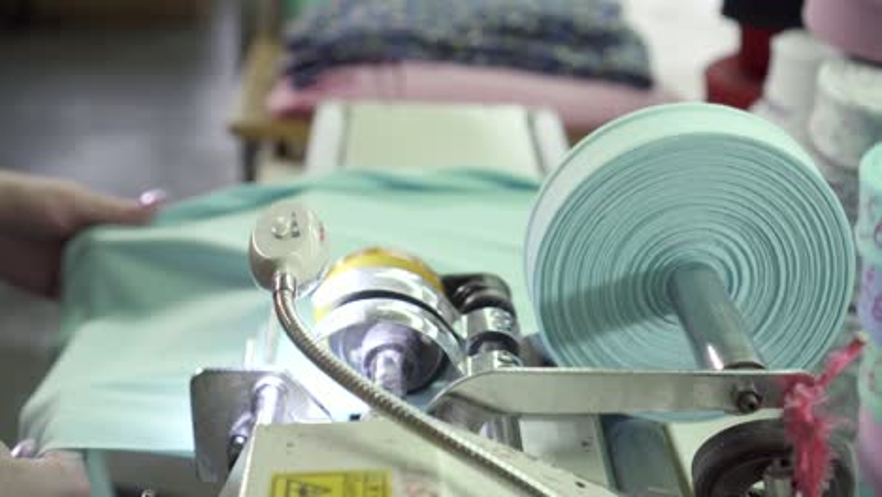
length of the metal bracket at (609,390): 20.4 cm
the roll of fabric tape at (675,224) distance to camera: 105.2 cm
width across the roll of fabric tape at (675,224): 18.6 cm
